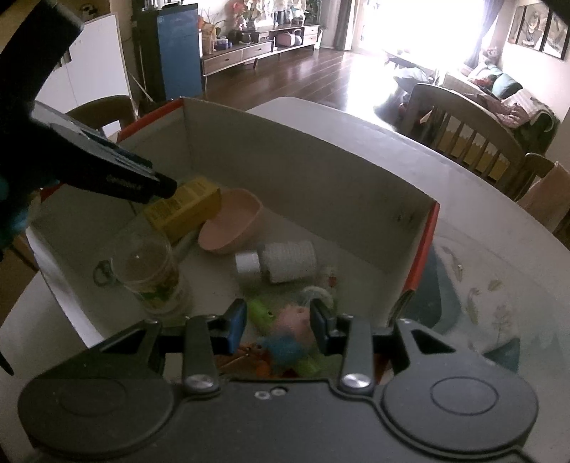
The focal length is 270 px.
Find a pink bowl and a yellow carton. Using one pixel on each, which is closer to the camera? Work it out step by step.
Pink bowl: pixel (232, 226), depth ≈ 25.5 cm
Yellow carton: pixel (185, 208), depth ≈ 23.2 cm
Compare the depths: 23.2 < 25.5
Closer: yellow carton
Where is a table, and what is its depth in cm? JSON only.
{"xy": [499, 285], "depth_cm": 25.8}
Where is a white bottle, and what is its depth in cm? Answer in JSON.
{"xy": [281, 263], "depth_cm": 21.3}
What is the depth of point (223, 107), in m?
0.237
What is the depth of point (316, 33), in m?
3.045
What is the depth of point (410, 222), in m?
0.202
